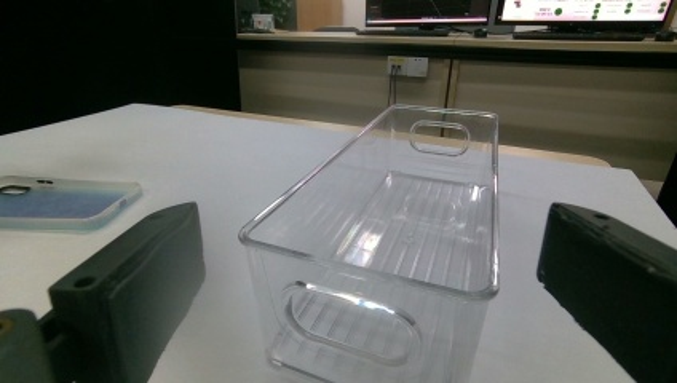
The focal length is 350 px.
Input: Does this frame include the case?
Output: Yes.
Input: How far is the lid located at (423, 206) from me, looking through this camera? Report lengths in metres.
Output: I can't spot any lid.
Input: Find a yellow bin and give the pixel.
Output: This photo doesn't show any yellow bin.
Input: Find the bin. Give the pixel, then the depth in metres.
Output: (384, 240), 0.266 m
